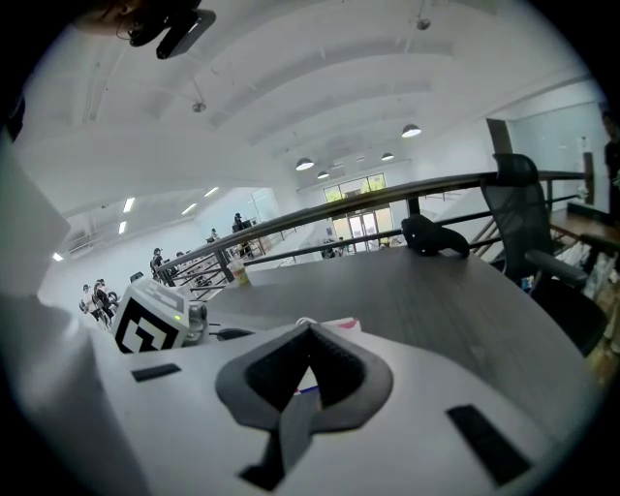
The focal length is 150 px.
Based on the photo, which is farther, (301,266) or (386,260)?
(301,266)

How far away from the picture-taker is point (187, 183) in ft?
7.236

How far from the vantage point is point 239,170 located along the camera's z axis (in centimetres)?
355.6

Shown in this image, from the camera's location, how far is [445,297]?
0.284 m

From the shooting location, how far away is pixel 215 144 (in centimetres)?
274.1

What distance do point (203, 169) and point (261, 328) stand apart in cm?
369.9

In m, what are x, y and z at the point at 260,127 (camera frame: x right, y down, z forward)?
(-1.445, -3.490, 3.238)

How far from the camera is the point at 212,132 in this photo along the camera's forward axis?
259.2 centimetres

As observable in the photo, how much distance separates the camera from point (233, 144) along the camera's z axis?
327.1 cm

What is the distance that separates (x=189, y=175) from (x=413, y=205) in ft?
11.762

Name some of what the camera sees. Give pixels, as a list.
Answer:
- dark office chair (528, 218)

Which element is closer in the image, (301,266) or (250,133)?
(301,266)

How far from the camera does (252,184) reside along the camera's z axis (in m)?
4.117

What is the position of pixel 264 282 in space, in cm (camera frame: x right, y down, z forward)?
(-23.7, 15.0, 71.4)

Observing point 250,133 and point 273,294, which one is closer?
point 273,294

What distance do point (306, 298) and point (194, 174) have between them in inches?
137.32

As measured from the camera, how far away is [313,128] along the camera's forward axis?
152.87 inches

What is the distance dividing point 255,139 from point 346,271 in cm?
504.3
